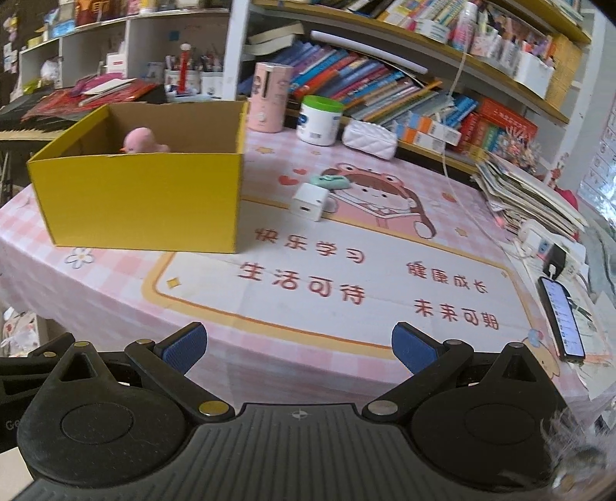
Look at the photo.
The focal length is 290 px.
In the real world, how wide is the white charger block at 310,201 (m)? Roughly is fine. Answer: 0.04 m
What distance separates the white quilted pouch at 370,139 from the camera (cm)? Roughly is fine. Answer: 59 cm
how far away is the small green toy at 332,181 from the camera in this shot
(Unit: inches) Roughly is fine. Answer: 18 in
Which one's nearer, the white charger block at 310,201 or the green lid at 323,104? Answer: The white charger block
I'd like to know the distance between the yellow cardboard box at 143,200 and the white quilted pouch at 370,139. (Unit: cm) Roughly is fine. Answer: 51 cm
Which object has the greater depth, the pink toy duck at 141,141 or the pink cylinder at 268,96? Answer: The pink cylinder
